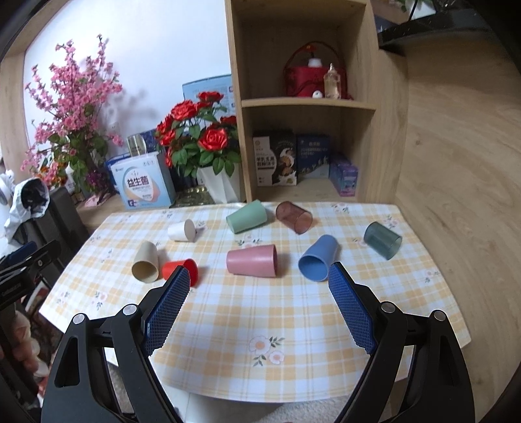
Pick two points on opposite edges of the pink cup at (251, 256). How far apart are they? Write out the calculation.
Physical size ≈ 6.5 cm
Opposite edges: (251, 246), (251, 276)
Size in the image = 276 - 246 = 30 px
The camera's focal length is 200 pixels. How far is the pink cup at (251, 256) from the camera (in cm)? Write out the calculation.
Depth = focal length × physical size / size in the image = 200 × 6.5 / 30 = 43.3 cm
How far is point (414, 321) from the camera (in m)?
0.063
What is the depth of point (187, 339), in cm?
31.9
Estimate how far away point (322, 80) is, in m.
0.589
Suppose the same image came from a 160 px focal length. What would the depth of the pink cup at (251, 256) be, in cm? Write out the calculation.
Depth = focal length × physical size / size in the image = 160 × 6.5 / 30 = 34.7 cm
